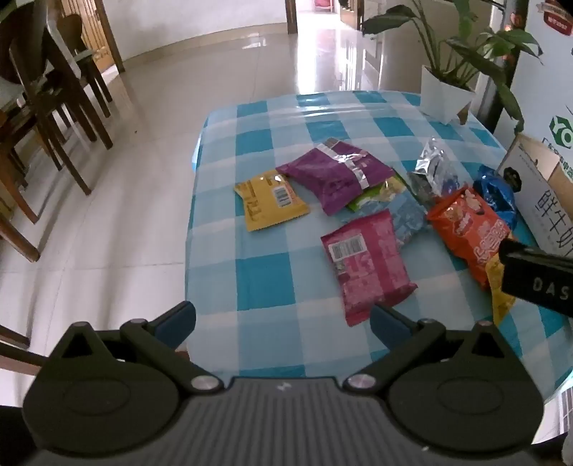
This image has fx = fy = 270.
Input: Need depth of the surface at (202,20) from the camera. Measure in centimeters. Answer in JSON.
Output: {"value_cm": 175}
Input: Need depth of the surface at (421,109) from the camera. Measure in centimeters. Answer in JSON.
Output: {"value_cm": 41}
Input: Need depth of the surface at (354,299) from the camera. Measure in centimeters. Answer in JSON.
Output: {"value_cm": 22}
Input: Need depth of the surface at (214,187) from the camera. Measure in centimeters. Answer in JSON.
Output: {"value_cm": 33}
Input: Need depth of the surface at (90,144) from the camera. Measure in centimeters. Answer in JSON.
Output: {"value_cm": 106}
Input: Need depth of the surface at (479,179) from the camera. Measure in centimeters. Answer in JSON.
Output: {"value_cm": 24}
